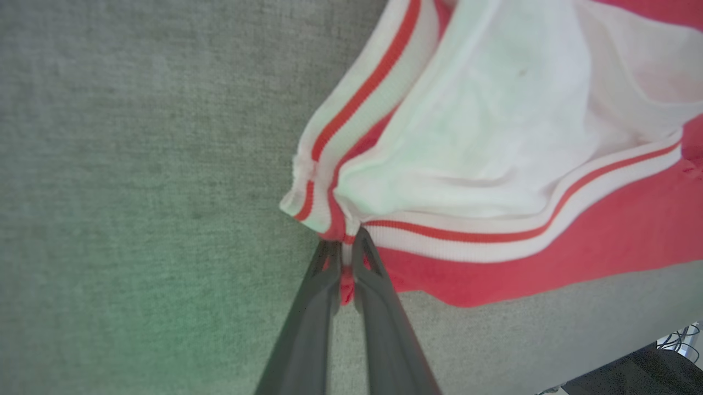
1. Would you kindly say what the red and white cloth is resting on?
A grey surface
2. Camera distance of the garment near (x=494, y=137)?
about 9.9 cm
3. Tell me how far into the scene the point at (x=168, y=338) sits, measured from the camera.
about 9.0 cm
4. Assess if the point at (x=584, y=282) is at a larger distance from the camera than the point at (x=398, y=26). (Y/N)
Y
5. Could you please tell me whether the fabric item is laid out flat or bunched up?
The fabric is bunched up and creased.
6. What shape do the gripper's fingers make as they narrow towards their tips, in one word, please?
Tapered
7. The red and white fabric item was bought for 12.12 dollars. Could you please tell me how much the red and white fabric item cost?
12.12 dollars
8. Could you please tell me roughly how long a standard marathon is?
About 42.2 kilometres
